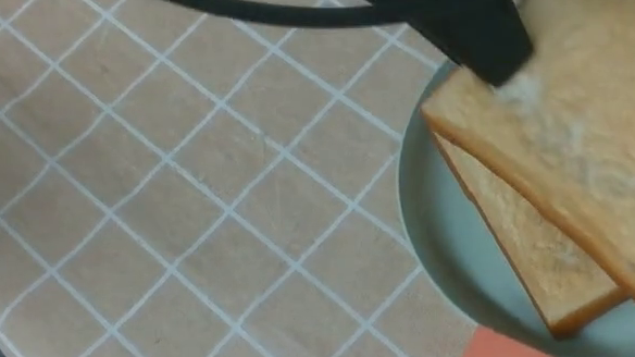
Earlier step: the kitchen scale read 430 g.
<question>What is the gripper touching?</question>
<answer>A slice of bread.</answer>
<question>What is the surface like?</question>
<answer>It is a tan or brownish surface with a grid of pale lines.</answer>
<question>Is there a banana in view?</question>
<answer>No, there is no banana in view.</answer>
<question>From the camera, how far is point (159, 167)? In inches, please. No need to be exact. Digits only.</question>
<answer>20</answer>
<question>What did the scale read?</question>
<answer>The scale read 430 g.</answer>
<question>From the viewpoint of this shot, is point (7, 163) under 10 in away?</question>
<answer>no</answer>
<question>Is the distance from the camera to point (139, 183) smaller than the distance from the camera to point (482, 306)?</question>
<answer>no</answer>
